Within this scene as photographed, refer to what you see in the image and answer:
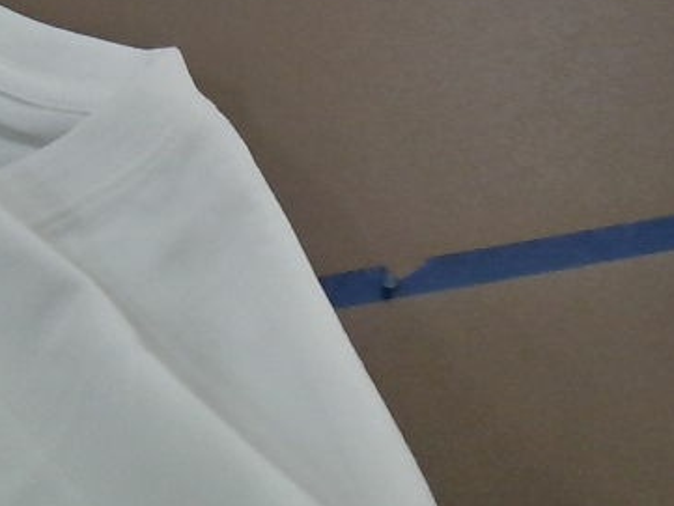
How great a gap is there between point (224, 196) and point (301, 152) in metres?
0.030

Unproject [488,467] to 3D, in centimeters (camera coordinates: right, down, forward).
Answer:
(3.8, 5.4, 21.8)

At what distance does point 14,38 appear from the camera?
26.7cm

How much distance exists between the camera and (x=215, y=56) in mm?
267

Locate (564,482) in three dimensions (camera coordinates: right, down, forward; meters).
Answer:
(0.057, 0.058, 0.216)

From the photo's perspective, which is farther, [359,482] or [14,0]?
[14,0]

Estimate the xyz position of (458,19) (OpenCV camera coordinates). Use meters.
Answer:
(0.037, -0.072, 0.264)

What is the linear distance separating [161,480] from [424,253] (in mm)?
91

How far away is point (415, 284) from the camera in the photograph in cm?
23.7

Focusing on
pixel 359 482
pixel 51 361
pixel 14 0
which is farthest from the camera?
pixel 14 0

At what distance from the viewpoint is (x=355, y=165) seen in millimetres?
250

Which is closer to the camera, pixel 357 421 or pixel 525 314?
pixel 357 421

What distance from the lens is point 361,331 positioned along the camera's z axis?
0.767 feet

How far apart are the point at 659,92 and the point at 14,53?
194mm

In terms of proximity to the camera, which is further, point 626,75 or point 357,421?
point 626,75

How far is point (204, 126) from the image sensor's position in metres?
0.242

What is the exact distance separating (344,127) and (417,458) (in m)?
0.098

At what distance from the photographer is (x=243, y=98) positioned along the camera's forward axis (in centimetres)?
26.1

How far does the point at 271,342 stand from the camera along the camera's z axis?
222 millimetres

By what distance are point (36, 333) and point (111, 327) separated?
20 millimetres

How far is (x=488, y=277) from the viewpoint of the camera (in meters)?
0.236

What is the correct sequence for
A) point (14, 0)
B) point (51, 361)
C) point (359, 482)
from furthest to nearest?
point (14, 0)
point (51, 361)
point (359, 482)

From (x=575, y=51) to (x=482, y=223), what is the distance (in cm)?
6.3
